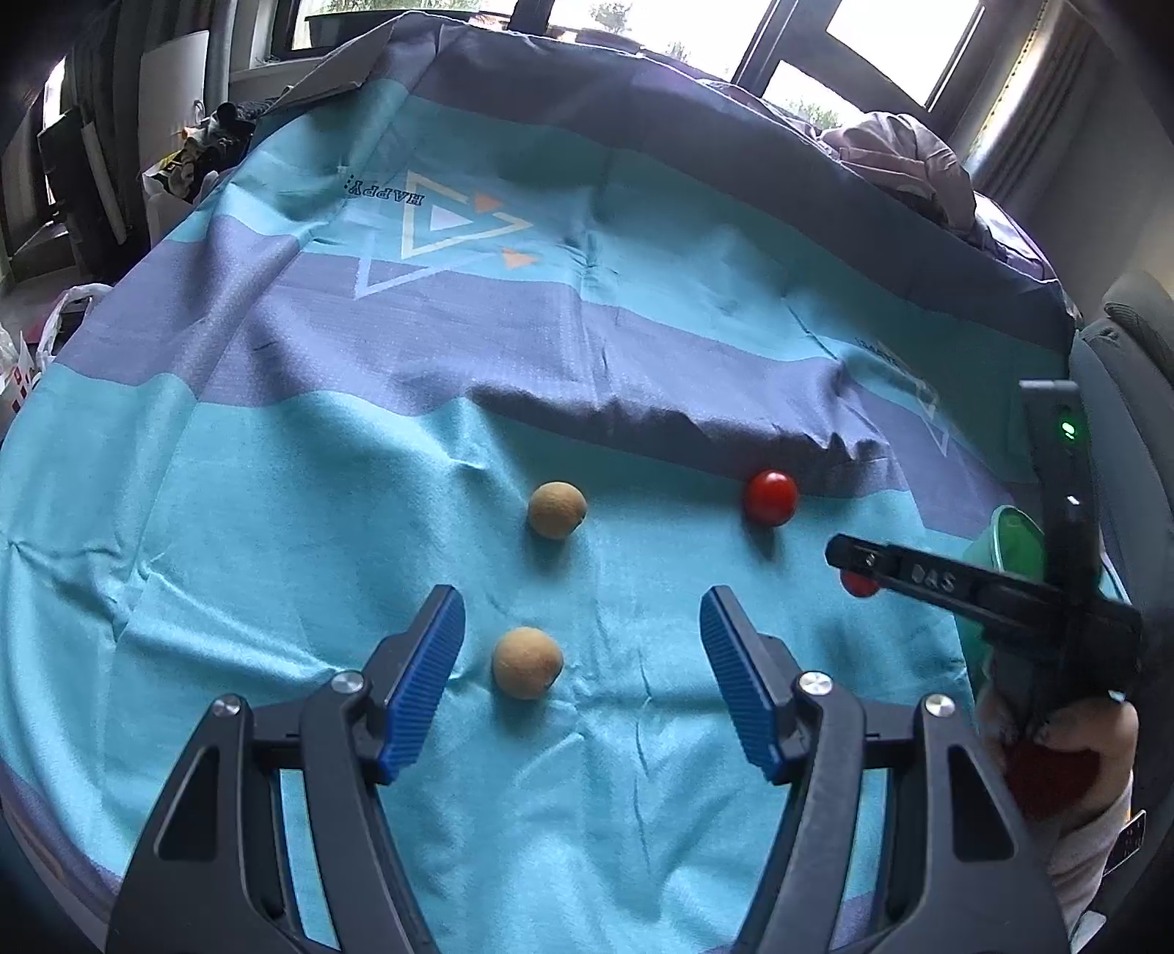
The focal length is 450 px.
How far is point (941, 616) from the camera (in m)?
0.208
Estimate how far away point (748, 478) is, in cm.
25.8
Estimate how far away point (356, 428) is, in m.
0.178
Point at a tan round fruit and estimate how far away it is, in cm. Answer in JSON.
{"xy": [527, 660], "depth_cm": 15.0}
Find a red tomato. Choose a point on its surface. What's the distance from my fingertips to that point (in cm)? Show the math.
Where the fingertips would meet: at (587, 598), depth ≈ 13.1 cm
Red tomato: at (772, 494), depth ≈ 23.8 cm
Forward = object depth - fingertip depth = 23.8 - 13.1 = 10.7 cm
Right of the fingertips ≈ 10.3 cm
Down from the fingertips ≈ -2.7 cm
Total distance = √(forward² + right² + down²) = √(10.7² + 10.3² + (-2.7)²) = 15.1 cm
